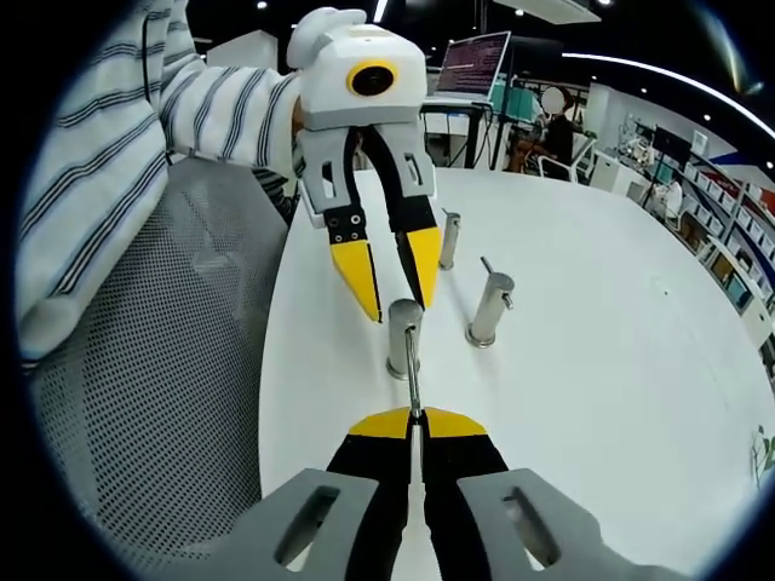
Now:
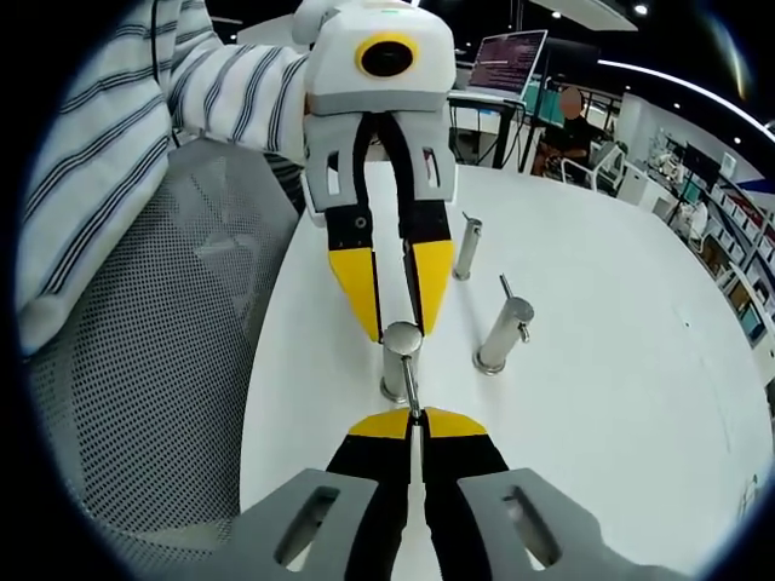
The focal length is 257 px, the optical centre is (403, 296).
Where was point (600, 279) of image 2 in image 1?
[577, 258]
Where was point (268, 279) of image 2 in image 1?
[263, 287]
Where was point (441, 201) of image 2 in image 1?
[425, 196]
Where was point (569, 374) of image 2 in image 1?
[558, 343]
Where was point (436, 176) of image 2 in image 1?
[418, 176]
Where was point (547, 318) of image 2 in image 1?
[529, 297]
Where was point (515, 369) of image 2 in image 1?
[504, 342]
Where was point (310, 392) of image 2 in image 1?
[317, 383]
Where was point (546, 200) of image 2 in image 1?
[519, 192]
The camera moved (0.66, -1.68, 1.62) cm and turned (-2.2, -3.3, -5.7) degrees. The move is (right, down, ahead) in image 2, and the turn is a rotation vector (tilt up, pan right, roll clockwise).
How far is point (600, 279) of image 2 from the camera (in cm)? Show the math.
Same point in image 1: (577, 258)
Lens distortion: too large to triangulate
Depth by eye ≈ 27.3 cm
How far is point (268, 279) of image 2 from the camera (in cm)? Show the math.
Same point in image 1: (263, 287)
Lens distortion: too large to triangulate
Depth by eye ≈ 26.1 cm
